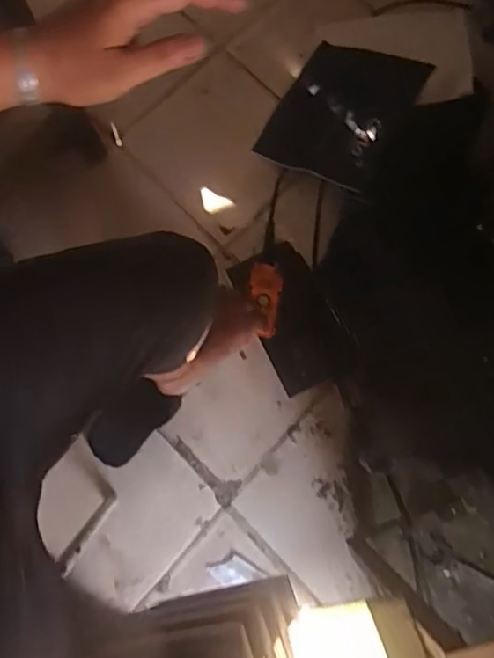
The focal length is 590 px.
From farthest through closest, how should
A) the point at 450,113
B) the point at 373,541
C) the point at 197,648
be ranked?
the point at 450,113 > the point at 373,541 > the point at 197,648

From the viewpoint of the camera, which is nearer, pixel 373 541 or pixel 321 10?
pixel 373 541

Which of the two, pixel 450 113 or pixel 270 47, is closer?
pixel 450 113

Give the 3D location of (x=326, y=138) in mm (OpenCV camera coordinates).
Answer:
(140, -341, 1000)

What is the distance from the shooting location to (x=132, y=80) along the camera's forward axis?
0.37 meters

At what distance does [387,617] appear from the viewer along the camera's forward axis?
0.57 m

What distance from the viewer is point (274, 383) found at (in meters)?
1.05

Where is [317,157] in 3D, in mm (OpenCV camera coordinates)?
(124, -310, 1010)

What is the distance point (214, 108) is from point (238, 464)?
61.8 centimetres

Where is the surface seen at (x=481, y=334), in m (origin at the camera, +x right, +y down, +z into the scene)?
(0.365, -0.005, 0.975)

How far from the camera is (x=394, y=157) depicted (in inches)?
37.82

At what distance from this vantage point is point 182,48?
0.36 m

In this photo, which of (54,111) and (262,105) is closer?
(54,111)

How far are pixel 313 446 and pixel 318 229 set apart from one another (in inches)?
14.04

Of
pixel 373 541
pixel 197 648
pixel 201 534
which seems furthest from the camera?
pixel 201 534

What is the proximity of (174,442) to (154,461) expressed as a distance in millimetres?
42

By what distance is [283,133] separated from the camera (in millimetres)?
1023

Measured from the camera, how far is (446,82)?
3.100 feet

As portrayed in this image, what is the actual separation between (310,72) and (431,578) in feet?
2.62

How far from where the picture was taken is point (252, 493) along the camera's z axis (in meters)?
1.05

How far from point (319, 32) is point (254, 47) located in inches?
5.18

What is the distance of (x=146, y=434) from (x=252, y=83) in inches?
25.31

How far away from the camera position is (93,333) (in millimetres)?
533
